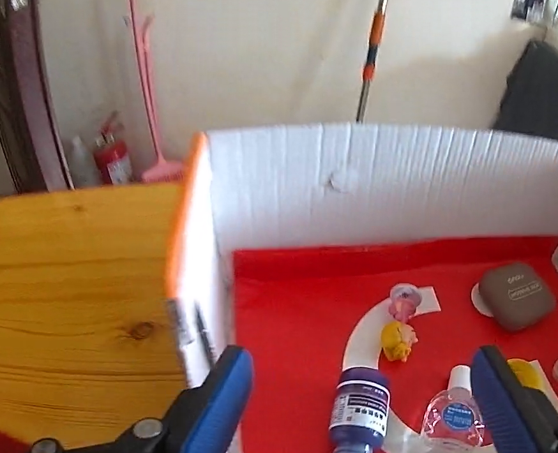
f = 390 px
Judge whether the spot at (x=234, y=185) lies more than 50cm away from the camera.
No

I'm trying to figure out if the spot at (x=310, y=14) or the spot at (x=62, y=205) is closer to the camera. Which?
spot at (x=62, y=205)

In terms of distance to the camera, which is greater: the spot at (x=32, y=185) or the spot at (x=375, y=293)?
spot at (x=32, y=185)

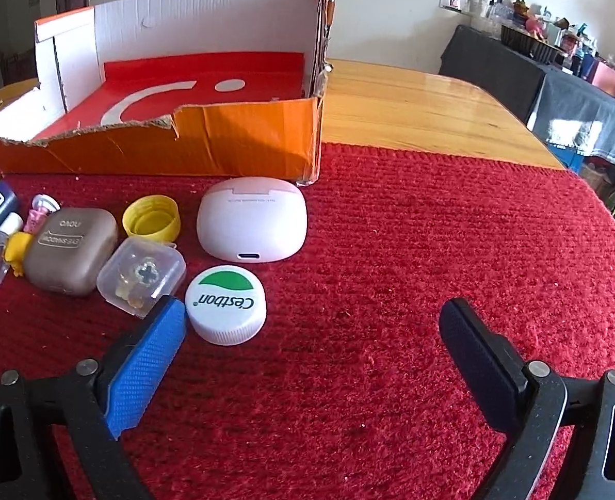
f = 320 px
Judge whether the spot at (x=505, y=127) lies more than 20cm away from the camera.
Yes

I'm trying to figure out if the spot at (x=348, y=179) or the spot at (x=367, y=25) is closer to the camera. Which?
spot at (x=348, y=179)

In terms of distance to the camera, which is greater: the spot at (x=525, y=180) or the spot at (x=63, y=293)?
spot at (x=525, y=180)

